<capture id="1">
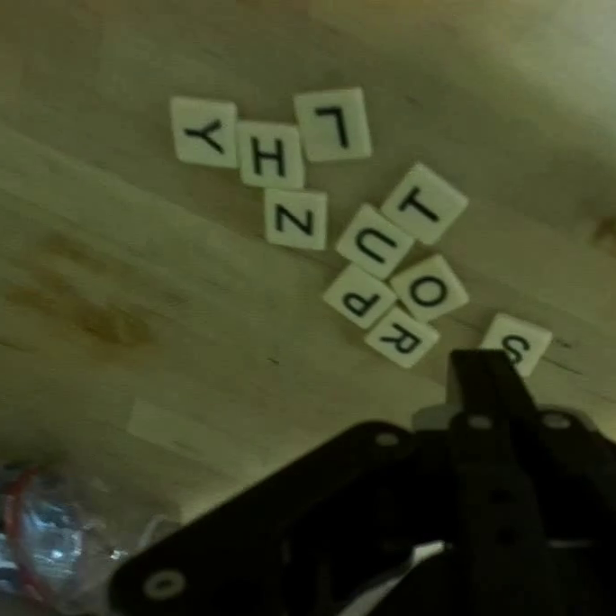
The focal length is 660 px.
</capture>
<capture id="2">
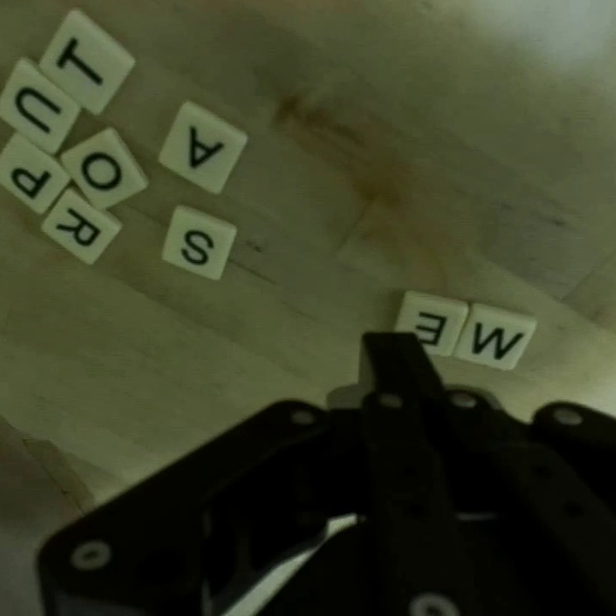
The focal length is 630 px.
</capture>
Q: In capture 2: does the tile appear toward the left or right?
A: left
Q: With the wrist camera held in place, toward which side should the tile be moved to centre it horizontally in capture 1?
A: left
